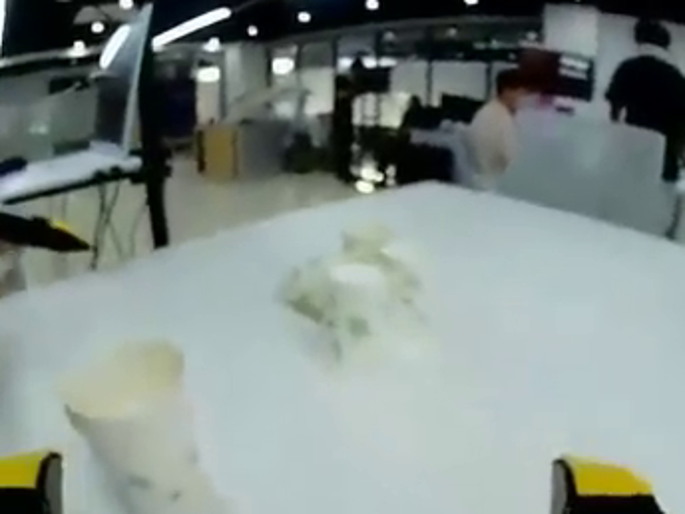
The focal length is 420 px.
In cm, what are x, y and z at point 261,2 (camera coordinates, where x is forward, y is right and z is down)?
(478.4, -97.6, -337.3)

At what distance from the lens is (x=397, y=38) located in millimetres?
4888

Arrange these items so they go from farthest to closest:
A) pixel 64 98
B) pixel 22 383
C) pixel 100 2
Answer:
pixel 64 98 > pixel 100 2 > pixel 22 383

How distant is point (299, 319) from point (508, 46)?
520.8 centimetres

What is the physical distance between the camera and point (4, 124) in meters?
3.944

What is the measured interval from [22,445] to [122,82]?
0.560 metres

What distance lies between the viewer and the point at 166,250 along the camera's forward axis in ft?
2.117

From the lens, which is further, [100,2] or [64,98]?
[64,98]

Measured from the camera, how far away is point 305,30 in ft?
16.400

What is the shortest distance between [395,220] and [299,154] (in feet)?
15.317

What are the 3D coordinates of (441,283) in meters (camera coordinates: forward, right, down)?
(0.547, 0.130, 0.035)

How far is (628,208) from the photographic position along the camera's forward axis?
899 mm

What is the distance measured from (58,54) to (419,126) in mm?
4793

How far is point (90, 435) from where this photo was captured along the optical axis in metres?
0.163

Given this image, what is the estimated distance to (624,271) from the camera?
24.04 inches

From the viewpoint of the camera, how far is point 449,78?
4.849 m

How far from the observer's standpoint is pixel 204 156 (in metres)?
5.053

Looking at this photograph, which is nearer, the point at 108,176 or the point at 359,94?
the point at 108,176

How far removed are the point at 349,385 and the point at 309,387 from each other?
0.033m

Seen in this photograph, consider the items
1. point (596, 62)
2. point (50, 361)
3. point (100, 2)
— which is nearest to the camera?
point (50, 361)

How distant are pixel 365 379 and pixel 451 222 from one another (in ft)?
1.847

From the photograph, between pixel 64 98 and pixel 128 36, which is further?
pixel 64 98

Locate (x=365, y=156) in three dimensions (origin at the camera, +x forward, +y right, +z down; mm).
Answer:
(5025, 290, -1218)
